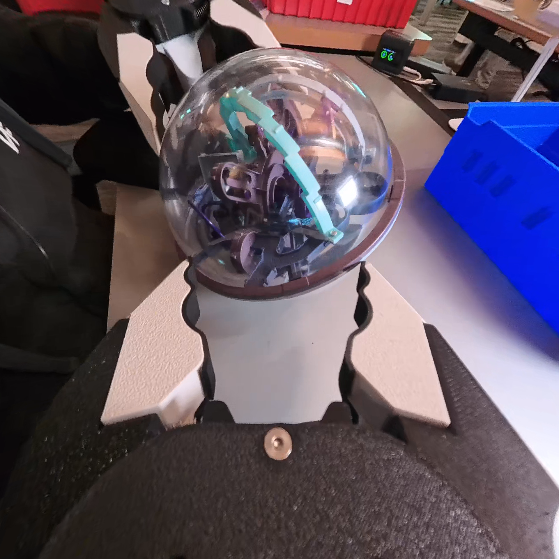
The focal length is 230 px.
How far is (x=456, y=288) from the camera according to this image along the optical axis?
256 millimetres

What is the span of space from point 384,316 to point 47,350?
212 millimetres

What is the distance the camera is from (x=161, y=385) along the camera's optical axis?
6.4cm

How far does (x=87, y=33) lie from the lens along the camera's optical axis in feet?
0.776

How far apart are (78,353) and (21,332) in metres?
0.037

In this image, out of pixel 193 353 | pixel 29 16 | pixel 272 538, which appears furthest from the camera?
pixel 29 16

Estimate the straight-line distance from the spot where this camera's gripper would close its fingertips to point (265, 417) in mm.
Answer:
116

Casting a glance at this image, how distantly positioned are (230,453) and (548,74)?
6.942 feet

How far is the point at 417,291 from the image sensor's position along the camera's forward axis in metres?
0.247

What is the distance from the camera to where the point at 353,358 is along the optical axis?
0.073 metres

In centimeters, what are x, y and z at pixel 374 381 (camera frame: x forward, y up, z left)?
(6.6, -2.9, -2.7)

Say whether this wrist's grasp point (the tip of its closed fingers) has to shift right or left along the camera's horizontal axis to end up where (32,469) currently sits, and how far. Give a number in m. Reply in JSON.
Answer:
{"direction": "left", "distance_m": 0.051}

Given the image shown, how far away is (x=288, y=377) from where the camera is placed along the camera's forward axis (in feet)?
0.610

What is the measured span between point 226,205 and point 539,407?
0.300 m

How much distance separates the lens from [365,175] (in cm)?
12.3

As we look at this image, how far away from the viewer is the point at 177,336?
0.260 feet

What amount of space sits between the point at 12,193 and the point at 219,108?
15.4cm

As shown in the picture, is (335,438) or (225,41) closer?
(335,438)

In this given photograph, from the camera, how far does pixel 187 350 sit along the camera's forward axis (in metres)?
0.075

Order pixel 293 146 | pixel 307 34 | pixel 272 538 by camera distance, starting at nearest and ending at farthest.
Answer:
pixel 272 538 < pixel 293 146 < pixel 307 34

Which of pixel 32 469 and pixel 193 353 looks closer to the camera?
pixel 32 469

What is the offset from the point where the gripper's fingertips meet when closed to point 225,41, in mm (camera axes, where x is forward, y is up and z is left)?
(33, 174, 43)

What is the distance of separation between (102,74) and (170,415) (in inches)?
14.31

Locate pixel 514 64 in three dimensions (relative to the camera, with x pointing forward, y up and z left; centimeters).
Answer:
(136.2, 124.8, -136.3)

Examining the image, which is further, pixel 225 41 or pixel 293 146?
pixel 225 41

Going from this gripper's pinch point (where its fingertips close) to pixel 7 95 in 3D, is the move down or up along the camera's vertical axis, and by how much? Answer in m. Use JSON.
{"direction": "up", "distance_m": 0.191}

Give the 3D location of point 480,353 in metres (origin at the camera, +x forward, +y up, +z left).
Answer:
(0.219, -0.069, -0.187)
